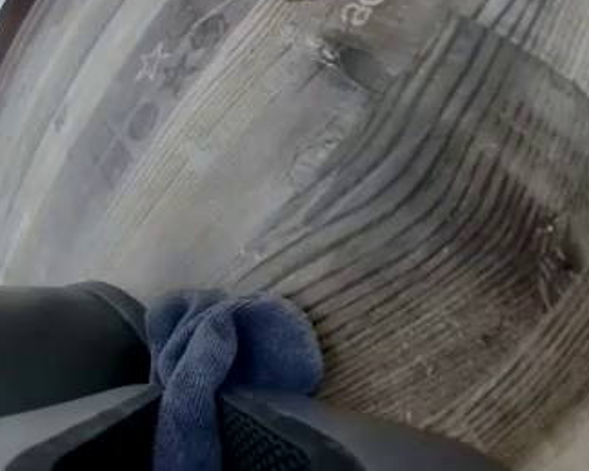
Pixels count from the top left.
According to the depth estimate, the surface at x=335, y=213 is 0.115 m from the camera.
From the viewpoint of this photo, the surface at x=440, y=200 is 0.104 m away.
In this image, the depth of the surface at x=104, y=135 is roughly 0.178 m.
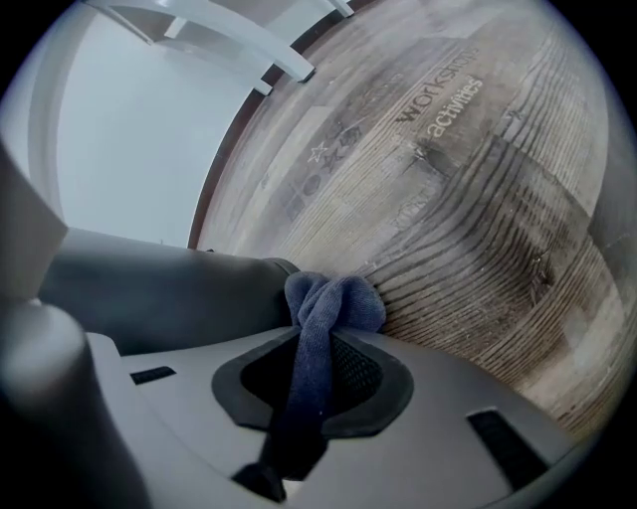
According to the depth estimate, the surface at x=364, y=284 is 0.112 m from the camera.
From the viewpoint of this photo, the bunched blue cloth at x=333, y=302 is 0.102 m away.
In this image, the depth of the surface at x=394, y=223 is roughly 0.107 m.
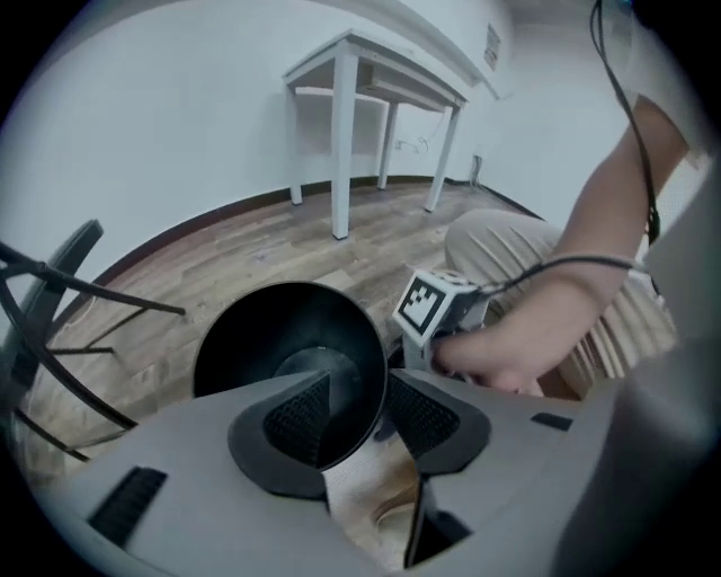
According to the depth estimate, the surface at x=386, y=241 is 0.763 m from the camera.
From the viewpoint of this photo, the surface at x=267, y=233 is 0.749 m away.
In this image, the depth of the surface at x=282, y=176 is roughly 0.905 m.
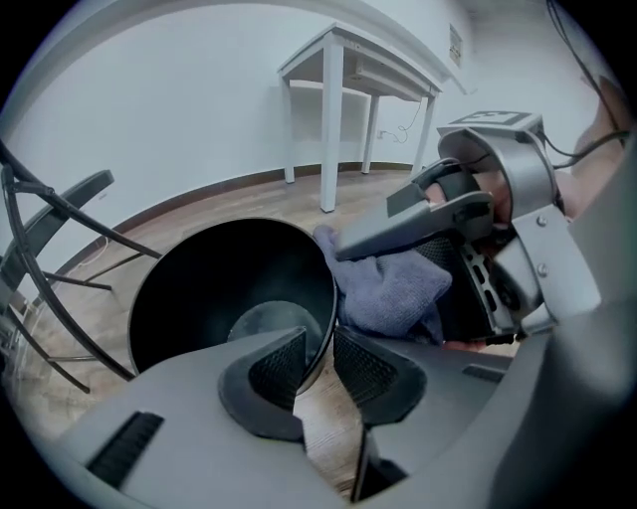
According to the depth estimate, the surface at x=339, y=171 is 1.258 m from the camera.
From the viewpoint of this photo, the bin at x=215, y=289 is 0.163 m away.
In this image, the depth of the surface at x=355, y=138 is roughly 1.111 m.
